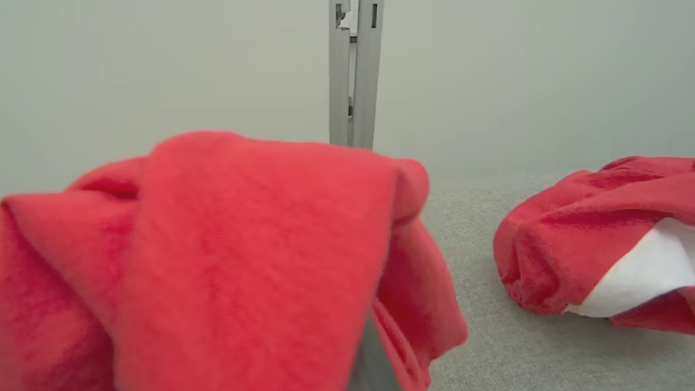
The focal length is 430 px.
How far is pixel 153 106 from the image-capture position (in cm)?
64.3

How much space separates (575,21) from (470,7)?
0.591ft

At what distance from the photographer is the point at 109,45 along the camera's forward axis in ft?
1.913

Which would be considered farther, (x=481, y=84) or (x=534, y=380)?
(x=481, y=84)

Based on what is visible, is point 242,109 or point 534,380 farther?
point 242,109

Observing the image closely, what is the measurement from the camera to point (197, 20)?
598 mm

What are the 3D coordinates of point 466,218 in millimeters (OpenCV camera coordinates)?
(108, 21, 422)

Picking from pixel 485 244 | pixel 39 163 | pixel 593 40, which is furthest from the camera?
pixel 593 40

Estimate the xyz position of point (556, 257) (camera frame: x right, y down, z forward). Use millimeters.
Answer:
(118, 35, 271)

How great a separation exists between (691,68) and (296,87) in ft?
2.265

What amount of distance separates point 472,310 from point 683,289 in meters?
0.121

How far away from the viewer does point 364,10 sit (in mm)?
648

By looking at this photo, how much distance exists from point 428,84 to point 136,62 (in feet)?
1.535

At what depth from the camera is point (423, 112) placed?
753 mm

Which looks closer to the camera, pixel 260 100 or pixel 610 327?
pixel 610 327

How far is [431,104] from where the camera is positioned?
750mm

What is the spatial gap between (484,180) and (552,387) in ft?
0.812

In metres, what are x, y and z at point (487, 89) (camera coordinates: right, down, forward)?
(0.231, -0.178, 0.756)

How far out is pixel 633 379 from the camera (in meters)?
0.275

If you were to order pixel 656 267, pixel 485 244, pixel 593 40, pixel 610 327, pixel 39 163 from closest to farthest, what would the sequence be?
pixel 656 267 < pixel 610 327 < pixel 485 244 < pixel 39 163 < pixel 593 40

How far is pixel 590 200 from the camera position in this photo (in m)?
0.283

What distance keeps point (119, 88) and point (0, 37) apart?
0.183 m

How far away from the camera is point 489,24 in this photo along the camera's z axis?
701 mm
